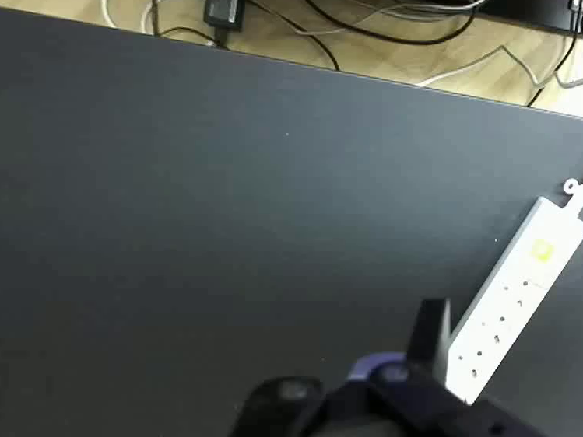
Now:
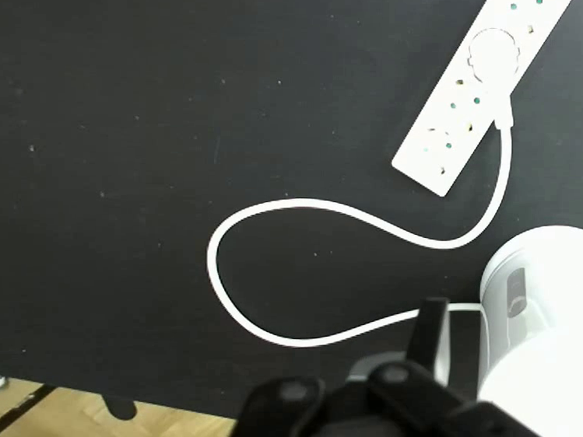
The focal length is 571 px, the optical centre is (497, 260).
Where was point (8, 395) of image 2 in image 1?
out of view
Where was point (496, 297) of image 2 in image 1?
out of view
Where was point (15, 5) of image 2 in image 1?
[71, 364]
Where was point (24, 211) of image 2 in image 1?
out of view
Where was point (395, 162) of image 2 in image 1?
out of view
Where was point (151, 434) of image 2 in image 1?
out of view
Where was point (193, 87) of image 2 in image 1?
[210, 413]
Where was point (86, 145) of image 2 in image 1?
out of view
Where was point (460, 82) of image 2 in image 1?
hidden
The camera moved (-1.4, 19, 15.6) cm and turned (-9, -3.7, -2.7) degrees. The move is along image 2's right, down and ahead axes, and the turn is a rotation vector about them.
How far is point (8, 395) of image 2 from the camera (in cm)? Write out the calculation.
Same point in image 1: out of view, so can't triangulate
Depth ≈ 149.1 cm
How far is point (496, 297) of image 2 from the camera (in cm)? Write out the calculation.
Same point in image 1: out of view, so can't triangulate
Depth ≈ 44.1 cm
